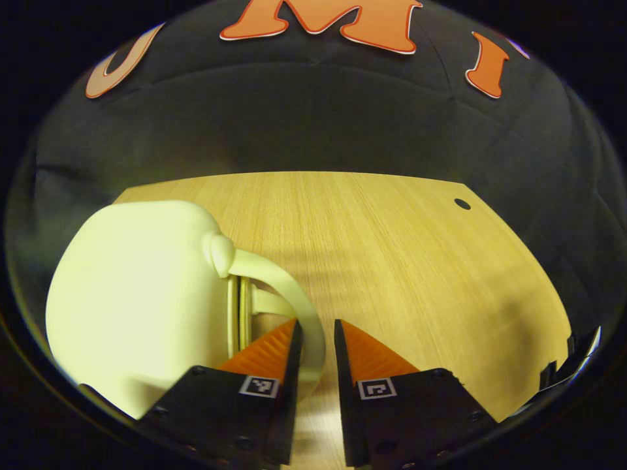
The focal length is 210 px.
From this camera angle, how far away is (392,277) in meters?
0.300

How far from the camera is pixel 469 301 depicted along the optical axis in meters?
0.259

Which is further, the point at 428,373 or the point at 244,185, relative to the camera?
the point at 244,185

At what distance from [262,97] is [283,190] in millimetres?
248

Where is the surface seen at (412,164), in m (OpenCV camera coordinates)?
(0.266, -0.218, 0.492)

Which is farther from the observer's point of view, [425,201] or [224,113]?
[425,201]

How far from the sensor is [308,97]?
0.325 metres

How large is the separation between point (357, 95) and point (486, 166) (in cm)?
54.0

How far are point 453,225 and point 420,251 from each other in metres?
0.159

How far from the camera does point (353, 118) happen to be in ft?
1.223

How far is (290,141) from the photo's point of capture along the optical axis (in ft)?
1.335

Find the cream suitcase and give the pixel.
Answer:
[132, 294]

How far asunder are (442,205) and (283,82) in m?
0.497

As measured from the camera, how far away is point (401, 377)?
0.063 meters

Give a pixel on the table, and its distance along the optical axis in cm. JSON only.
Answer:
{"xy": [399, 261], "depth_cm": 32.5}

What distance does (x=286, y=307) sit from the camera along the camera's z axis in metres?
0.182

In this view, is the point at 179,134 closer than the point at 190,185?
Yes

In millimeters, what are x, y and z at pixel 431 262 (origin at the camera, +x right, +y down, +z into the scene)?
(208, 54, 324)

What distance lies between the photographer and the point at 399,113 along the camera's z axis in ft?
1.200
